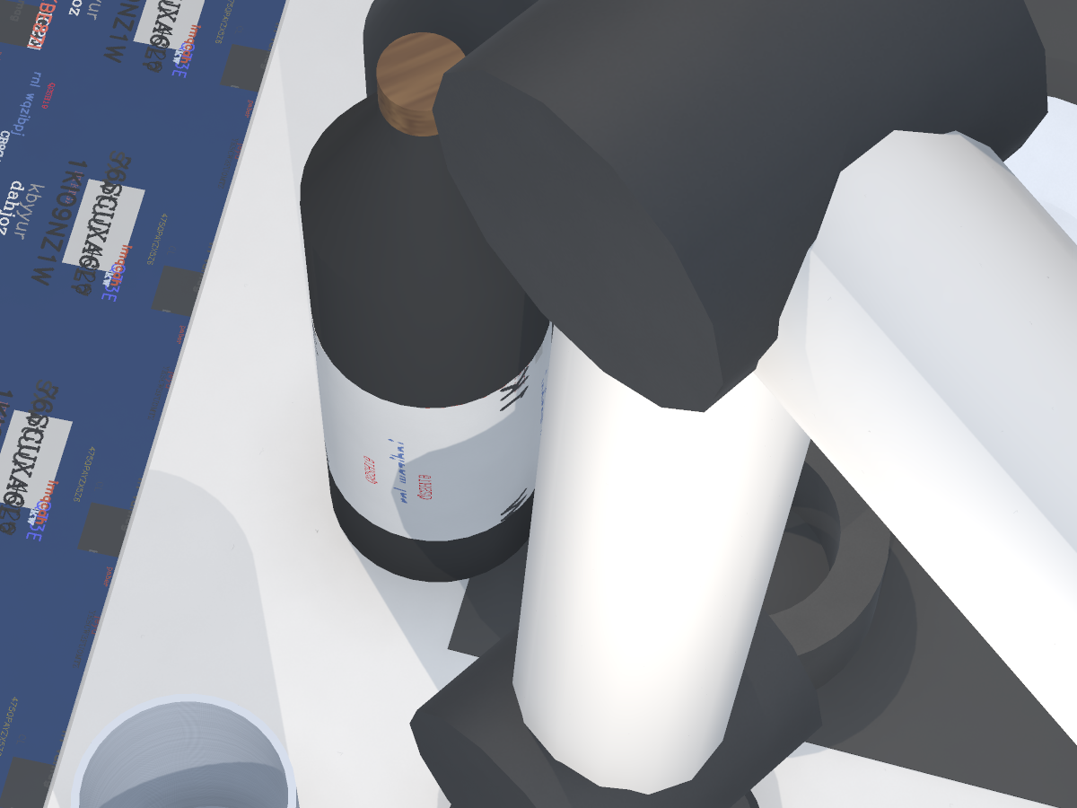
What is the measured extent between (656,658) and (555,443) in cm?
10.9

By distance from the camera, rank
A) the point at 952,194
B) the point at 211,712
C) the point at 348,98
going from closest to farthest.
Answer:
the point at 952,194
the point at 211,712
the point at 348,98

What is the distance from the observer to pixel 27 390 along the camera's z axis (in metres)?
2.332

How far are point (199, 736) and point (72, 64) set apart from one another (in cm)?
125.2

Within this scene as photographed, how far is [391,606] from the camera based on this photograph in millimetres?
1376

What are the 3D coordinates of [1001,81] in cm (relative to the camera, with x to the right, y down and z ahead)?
(10.2, -7.1, 76.4)

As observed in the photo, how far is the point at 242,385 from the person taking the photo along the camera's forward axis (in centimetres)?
142.0

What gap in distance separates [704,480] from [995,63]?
16.9 cm

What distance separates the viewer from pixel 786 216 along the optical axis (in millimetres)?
741

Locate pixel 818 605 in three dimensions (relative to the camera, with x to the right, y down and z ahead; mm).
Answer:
(107, 77, 1325)

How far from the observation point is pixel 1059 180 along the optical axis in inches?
57.35

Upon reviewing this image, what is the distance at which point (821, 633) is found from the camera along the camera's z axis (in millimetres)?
1320

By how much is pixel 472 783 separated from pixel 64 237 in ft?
4.226

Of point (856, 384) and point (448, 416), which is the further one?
point (448, 416)

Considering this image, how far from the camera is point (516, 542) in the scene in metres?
1.378

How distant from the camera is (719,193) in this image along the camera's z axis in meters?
0.732

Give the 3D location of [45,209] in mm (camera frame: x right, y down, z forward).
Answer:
(-341, -134, 2395)

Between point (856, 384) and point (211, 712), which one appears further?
point (211, 712)

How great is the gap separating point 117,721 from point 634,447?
16.03 inches

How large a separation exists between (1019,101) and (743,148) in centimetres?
7.6

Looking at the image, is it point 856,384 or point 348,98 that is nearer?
point 856,384

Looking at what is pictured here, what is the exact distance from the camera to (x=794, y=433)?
2.916 ft

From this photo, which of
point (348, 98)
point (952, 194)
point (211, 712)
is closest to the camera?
point (952, 194)
